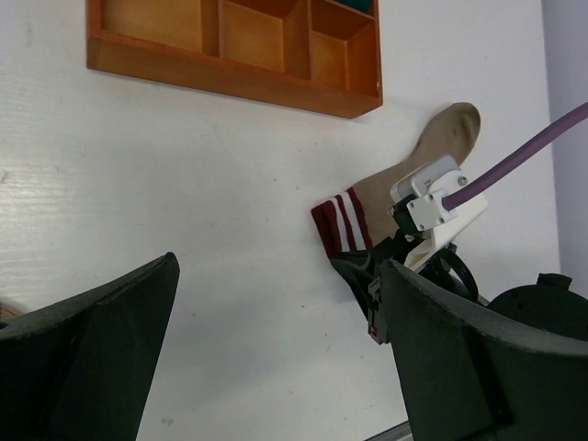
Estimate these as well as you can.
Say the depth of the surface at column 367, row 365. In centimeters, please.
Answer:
39.6 cm
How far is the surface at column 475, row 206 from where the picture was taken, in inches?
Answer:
8.5 in
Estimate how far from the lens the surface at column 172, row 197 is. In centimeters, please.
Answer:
29.3 cm
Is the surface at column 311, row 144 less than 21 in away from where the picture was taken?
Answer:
yep
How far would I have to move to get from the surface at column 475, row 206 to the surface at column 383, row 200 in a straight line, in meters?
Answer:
0.203 m
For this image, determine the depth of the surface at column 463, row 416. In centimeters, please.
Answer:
7.8 cm
